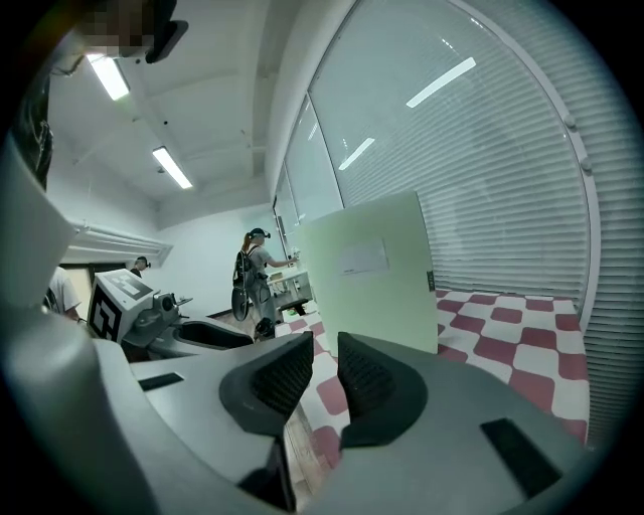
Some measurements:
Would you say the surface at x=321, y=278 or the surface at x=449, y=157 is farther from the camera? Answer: the surface at x=449, y=157
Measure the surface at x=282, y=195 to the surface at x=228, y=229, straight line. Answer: 6.2ft
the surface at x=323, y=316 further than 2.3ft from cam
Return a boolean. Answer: false
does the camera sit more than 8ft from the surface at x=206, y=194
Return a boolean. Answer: true
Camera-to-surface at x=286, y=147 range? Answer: 5.6ft
